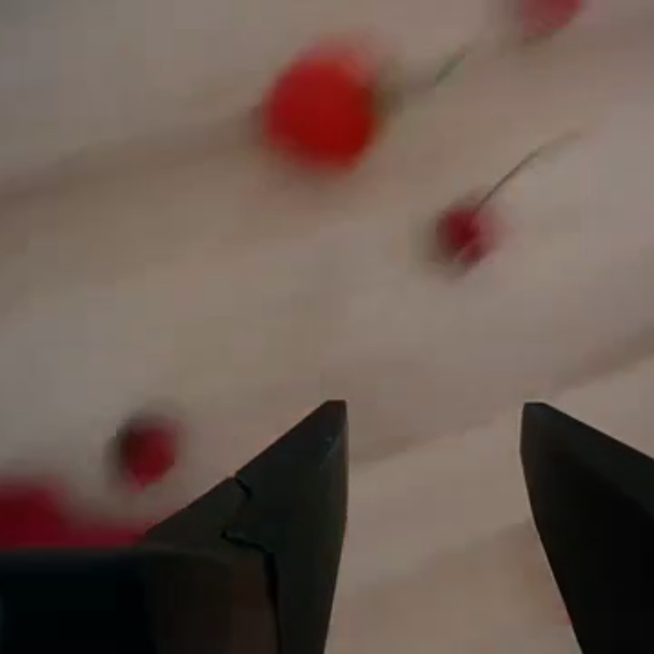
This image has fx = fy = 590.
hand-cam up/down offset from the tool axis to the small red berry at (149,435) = 0.056 m down
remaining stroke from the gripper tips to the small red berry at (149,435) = 0.097 m
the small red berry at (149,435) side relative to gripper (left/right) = left
